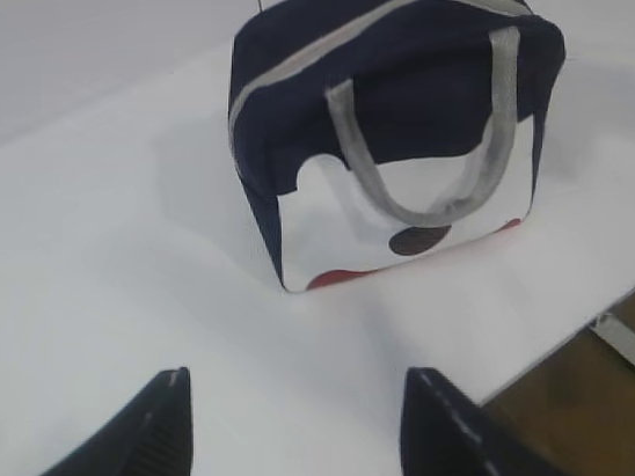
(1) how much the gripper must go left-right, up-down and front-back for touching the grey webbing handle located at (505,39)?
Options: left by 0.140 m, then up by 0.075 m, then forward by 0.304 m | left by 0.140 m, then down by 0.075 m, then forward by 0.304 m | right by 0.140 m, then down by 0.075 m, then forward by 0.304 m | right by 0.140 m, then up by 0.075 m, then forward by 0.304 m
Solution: right by 0.140 m, then up by 0.075 m, then forward by 0.304 m
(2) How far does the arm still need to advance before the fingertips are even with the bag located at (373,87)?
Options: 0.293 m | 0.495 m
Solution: 0.293 m
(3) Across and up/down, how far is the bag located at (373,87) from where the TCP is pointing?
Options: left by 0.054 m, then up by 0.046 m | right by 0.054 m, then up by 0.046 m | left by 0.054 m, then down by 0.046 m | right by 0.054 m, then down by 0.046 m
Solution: right by 0.054 m, then up by 0.046 m
